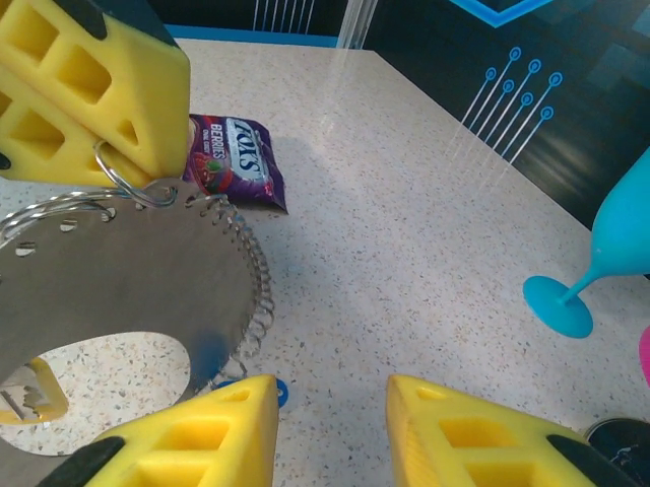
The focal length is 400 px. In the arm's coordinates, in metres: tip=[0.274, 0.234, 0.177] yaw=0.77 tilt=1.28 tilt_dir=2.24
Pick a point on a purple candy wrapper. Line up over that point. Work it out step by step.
Purple candy wrapper: pixel (231, 161)
Spot straight below the gripper: below the image
Gap right in the image ~ -0.055 m
Gap up in the image ~ 0.278 m
Image right, in the arm's axes = (cos(yaw), sin(yaw)) = (cos(0.77), sin(0.77)) = (0.718, 0.696)
Image up, in the arm's axes = (-sin(yaw), cos(yaw)) = (-0.696, 0.718)
Move = gap right * image right + gap up * image up = -0.055 * (0.718, 0.696) + 0.278 * (-0.696, 0.718) = (-0.233, 0.161) m
New position = tip + move = (0.274, 0.234) + (-0.233, 0.161) = (0.041, 0.395) m
Length of the move = sqrt((-0.233)**2 + 0.161**2) = 0.283 m
Already lined up (within 0.02 m)? 0.283 >= 0.02, so no
